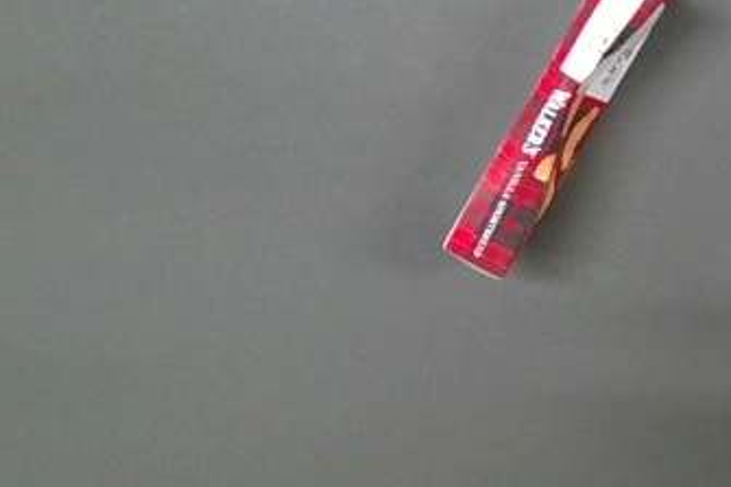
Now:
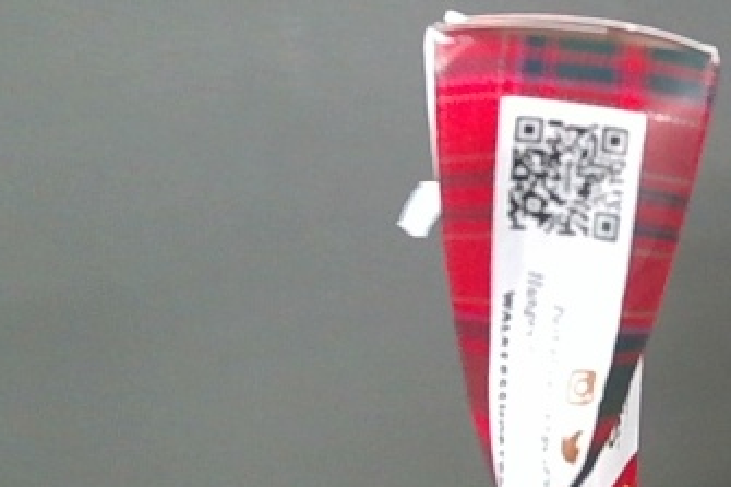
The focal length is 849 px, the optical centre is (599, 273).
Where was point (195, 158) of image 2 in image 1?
[367, 28]
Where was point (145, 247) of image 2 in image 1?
[300, 102]
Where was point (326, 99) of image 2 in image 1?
[501, 0]
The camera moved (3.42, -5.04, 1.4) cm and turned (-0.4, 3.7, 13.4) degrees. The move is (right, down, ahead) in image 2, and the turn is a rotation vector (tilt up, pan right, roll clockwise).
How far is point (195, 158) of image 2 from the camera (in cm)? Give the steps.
In image 1: (367, 28)
Lens distortion: small
With the camera's turn undone = (367, 28) rotated by (0.4, -3.7, -13.4) degrees = (254, 85)
Shift in y = 85 − 158 = -73 px
Pixels from centre = 85 − 273 = -188 px
Depth = (focal length × move down − pixels from centre × move ahead) ÷ shift = (849 × (-5.04) − (-188) × 1.4) ÷ (-73) = (-4278.96 − (-263.2)) ÷ (-73) = -4015.76 ÷ (-73) = 55.0 cm
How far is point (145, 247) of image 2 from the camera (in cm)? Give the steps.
In image 1: (300, 102)
Lens distortion: small
With the camera's turn undone = (300, 102) rotated by (0.4, -3.7, -13.4) degrees = (203, 174)
Shift in y = 174 − 247 = -73 px
Pixels from centre = 174 − 273 = -99 px
Depth = (focal length × move down − pixels from centre × move ahead) ÷ shift = (849 × (-5.04) − (-99) × 1.4) ÷ (-73) = (-4278.96 − (-138.6)) ÷ (-73) = -4140.36 ÷ (-73) = 56.7 cm
